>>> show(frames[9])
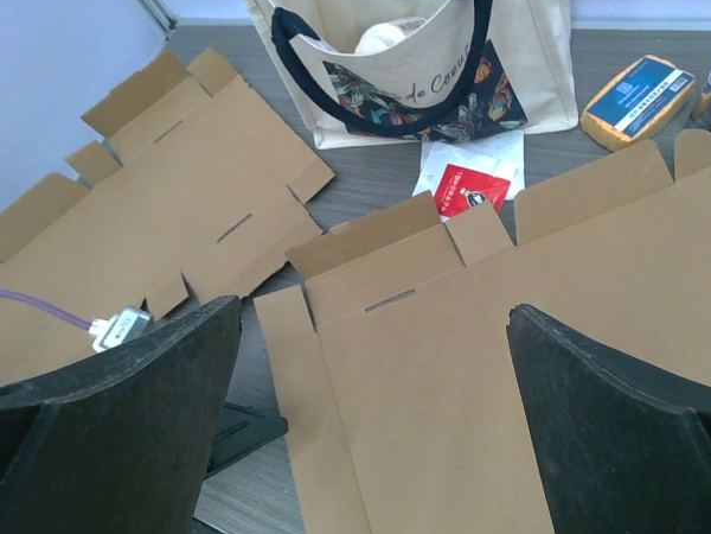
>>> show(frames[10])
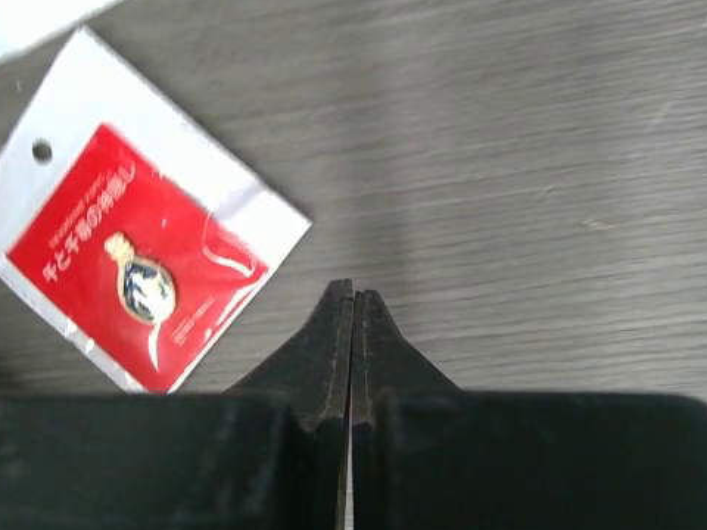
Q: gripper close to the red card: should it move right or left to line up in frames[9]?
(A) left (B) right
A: B
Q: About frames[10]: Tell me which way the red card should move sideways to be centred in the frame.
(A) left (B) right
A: B
